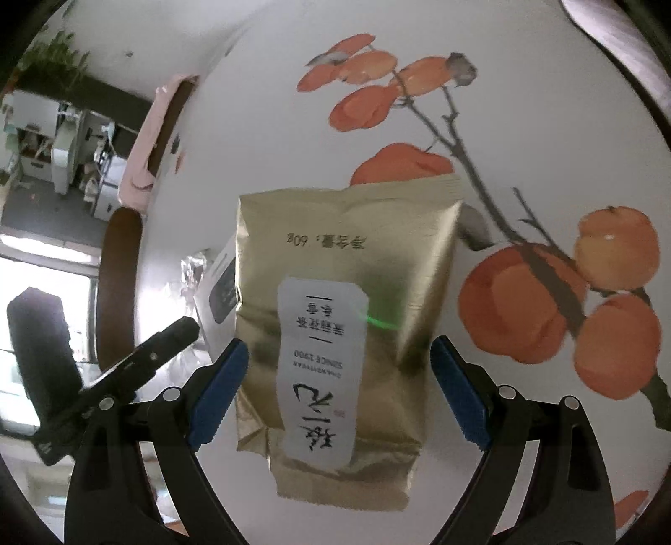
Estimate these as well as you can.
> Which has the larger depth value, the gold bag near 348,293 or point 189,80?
point 189,80
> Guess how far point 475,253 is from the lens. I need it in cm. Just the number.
11
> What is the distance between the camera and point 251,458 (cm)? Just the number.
17
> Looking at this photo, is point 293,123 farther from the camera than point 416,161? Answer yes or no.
yes
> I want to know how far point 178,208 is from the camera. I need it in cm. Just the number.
32
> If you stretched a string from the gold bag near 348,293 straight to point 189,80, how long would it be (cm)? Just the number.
91
